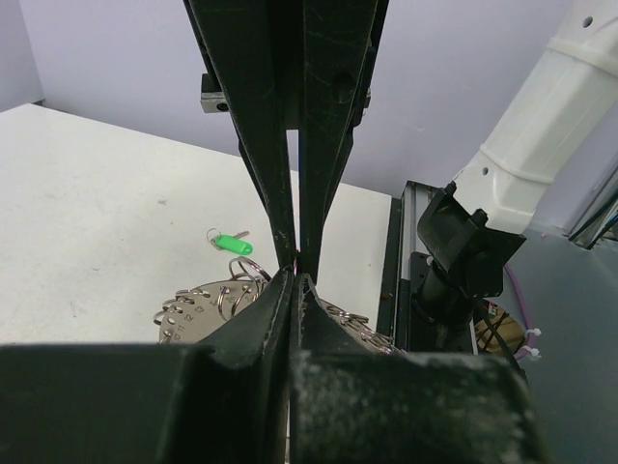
Relative to the camera, the spot at pixel <407, 26> sits at a depth of 54.9 cm.
Relative to the camera, the spot at pixel <352, 91> sits at a depth of 12.0 cm.
Of the spot at pixel <295, 299> and the spot at pixel <457, 287>, the lower depth value goes to the spot at pixel <295, 299>.
Looking through the camera, the spot at pixel <255, 312> is about 10.0 cm away.
